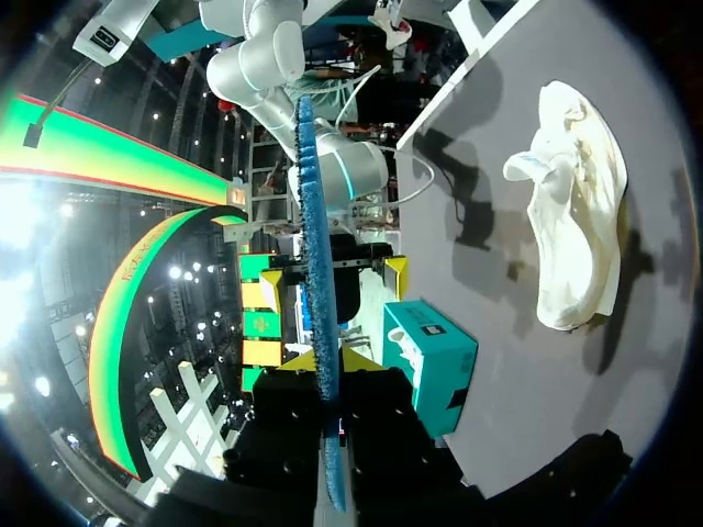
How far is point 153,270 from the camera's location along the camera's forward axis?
3642 millimetres

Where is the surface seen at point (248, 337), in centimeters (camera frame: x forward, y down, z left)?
(688.9, 244.2, 310.3)

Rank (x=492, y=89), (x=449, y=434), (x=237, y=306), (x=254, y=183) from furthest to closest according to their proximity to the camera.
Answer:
1. (x=237, y=306)
2. (x=254, y=183)
3. (x=449, y=434)
4. (x=492, y=89)

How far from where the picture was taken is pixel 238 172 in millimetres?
6217

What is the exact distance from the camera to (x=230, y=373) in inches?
242.68

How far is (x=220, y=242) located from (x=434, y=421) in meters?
6.955

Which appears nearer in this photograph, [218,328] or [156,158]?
[156,158]

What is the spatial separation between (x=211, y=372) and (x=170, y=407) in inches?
85.94

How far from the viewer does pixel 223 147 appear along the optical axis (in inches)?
219.73

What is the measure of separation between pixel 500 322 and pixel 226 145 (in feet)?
24.668

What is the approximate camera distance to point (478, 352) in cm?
42.8

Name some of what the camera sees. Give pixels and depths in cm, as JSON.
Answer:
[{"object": "insole", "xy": [320, 276], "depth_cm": 7.8}]

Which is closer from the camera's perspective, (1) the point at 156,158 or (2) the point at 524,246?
(2) the point at 524,246

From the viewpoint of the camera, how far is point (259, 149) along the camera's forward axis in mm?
2265

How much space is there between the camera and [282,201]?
2.360 m

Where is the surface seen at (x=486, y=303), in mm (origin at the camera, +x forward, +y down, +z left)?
(415, 85, -296)

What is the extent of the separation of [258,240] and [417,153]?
6759 millimetres

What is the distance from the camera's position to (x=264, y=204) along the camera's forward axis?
2.348m
